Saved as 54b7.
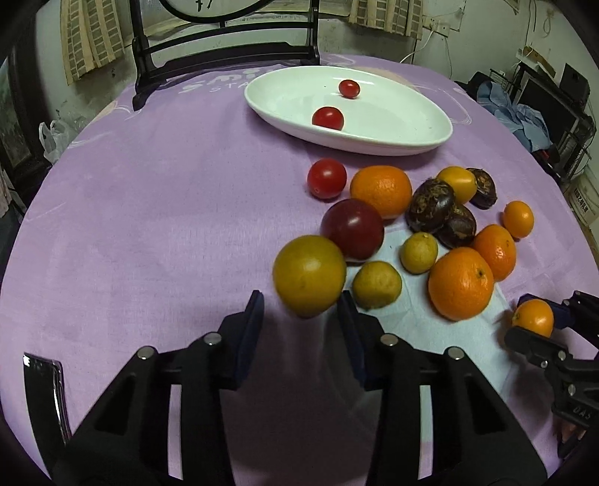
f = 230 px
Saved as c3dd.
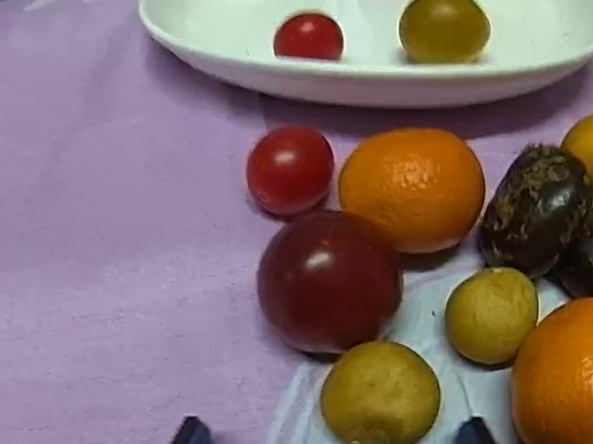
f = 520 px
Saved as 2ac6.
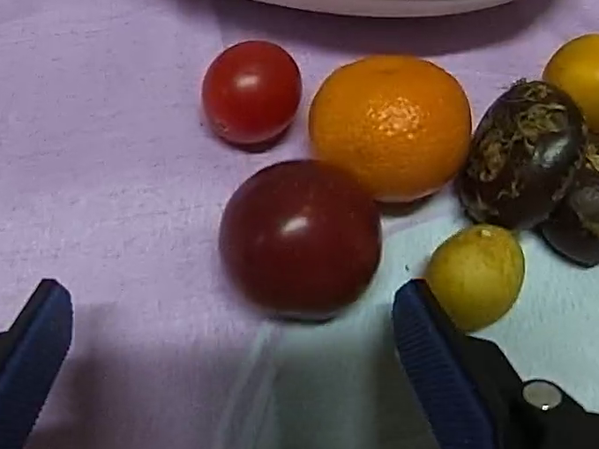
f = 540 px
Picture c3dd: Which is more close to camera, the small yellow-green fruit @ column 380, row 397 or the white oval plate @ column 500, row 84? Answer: the small yellow-green fruit
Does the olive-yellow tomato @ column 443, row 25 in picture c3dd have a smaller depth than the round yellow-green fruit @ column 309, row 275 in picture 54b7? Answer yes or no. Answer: no
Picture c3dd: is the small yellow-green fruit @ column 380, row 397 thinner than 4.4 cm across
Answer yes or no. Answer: yes
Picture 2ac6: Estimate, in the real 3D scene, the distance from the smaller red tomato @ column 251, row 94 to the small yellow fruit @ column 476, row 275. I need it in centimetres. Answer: about 7.7 cm
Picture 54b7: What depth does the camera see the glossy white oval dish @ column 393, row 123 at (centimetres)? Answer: about 24.5 cm
